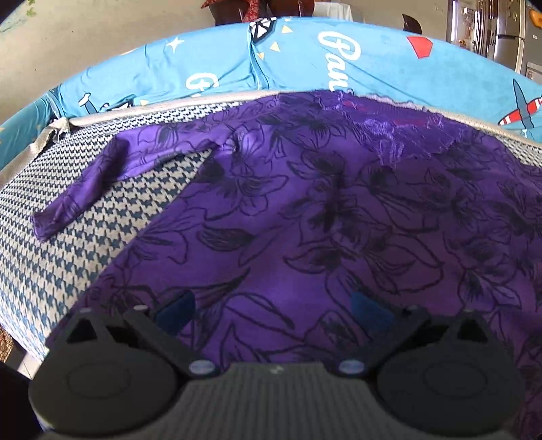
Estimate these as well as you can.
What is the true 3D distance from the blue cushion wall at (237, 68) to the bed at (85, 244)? 42.3 centimeters
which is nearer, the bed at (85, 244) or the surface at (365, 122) The bed at (85, 244)
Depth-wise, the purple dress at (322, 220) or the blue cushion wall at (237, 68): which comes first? The purple dress
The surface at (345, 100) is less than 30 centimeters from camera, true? Nope
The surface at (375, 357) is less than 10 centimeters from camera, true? Yep
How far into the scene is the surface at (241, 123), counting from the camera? 29.5 centimeters
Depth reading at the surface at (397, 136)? 28.4 centimeters
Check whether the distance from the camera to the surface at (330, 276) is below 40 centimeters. Yep
